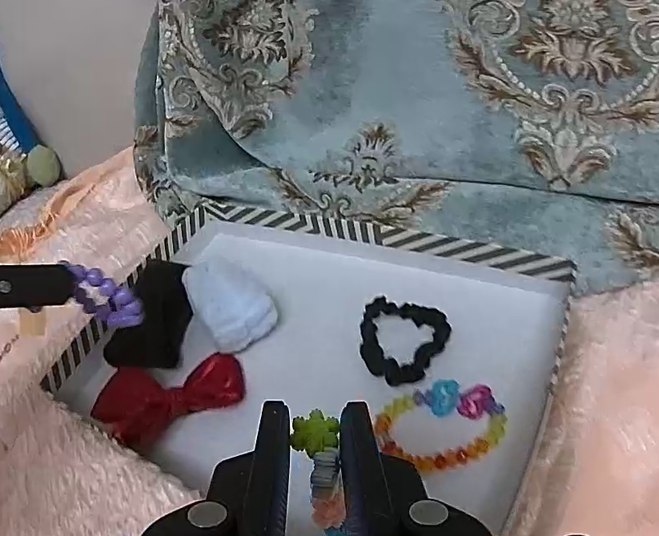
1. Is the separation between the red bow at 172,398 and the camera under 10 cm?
no
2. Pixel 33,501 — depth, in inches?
11.1
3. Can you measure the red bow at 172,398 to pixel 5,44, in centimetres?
78.1
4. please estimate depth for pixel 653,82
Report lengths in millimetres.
297
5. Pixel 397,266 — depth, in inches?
15.0
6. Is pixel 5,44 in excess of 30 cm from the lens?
yes
